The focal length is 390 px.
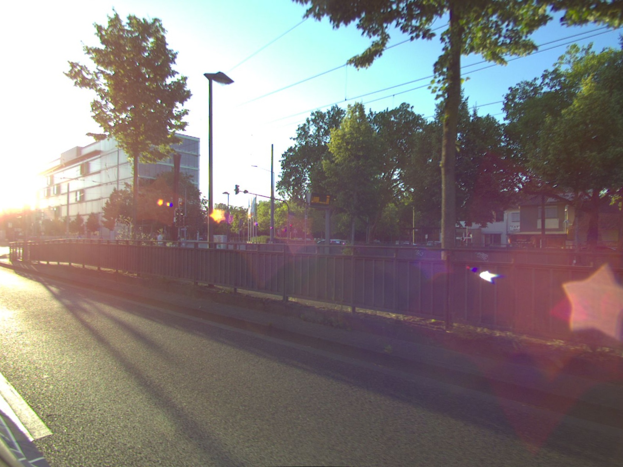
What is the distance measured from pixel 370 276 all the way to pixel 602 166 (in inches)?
455

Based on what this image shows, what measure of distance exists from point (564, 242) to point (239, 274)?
183ft

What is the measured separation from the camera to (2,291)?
10555 millimetres

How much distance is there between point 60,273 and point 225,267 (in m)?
9.41

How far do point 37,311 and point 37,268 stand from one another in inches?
398

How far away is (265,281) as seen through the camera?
6.86 meters

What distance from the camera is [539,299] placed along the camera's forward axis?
156 inches

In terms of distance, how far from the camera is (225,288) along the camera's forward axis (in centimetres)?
811

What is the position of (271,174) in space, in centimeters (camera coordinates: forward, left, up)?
(4326, 446, 641)

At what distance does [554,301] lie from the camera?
3.91 metres

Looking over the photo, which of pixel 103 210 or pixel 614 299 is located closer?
pixel 614 299

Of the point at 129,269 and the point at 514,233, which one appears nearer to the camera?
the point at 129,269

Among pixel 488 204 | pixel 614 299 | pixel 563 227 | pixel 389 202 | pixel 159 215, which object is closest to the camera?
pixel 614 299

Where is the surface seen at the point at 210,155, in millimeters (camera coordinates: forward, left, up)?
(8226, 2140, 1598)

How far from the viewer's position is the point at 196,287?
8.30 metres

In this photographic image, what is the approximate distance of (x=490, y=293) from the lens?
4313mm

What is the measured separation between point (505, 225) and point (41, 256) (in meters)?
59.2

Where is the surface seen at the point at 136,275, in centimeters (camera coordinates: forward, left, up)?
(1028, 461, -108)

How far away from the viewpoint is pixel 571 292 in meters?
3.79

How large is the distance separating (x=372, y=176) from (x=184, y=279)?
13.2 meters

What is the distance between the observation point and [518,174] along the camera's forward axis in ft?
117

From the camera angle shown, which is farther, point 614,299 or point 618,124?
point 618,124

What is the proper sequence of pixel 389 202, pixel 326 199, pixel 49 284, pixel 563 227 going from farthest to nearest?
pixel 563 227 → pixel 389 202 → pixel 326 199 → pixel 49 284
